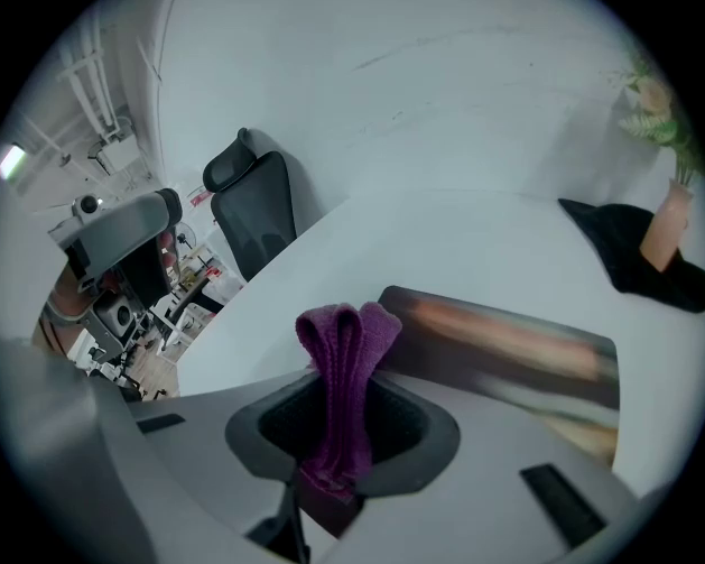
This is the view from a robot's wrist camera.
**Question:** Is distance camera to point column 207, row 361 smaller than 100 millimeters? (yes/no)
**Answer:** no

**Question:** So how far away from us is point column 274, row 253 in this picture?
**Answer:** around 695 millimeters

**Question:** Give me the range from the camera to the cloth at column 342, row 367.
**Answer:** around 93 millimeters

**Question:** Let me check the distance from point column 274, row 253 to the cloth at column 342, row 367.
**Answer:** around 711 millimeters

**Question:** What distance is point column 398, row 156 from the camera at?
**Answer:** around 335 millimeters

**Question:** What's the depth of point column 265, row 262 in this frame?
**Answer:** around 740 millimeters

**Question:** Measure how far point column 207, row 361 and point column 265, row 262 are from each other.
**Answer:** around 617 millimeters

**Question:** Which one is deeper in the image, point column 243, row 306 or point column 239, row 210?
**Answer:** point column 239, row 210

